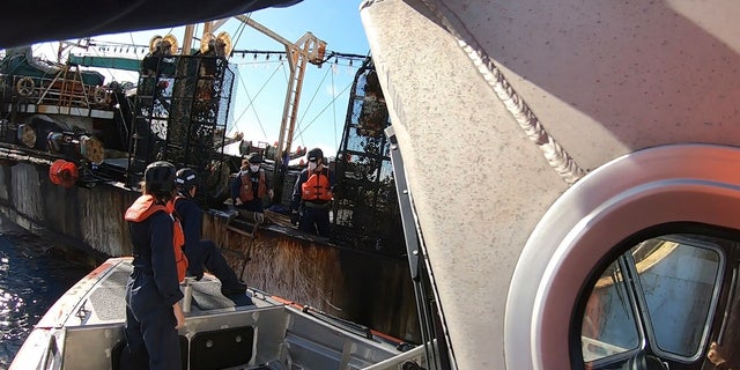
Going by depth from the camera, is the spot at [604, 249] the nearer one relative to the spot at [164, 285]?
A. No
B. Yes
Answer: B
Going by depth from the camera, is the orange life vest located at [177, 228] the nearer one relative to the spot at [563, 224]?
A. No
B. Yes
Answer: A
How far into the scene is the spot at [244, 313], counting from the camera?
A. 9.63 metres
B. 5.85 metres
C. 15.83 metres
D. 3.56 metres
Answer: B
